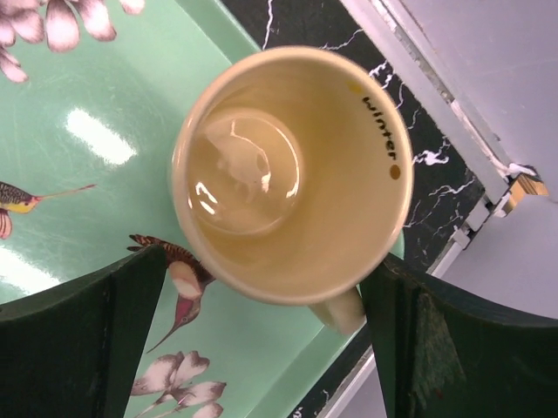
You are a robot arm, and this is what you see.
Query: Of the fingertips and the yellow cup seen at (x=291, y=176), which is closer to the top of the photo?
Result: the yellow cup seen at (x=291, y=176)
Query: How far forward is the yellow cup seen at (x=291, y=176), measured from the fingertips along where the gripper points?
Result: 2.3 in
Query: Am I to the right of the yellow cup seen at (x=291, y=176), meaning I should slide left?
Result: nope
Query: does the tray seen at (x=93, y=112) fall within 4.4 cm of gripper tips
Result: nope
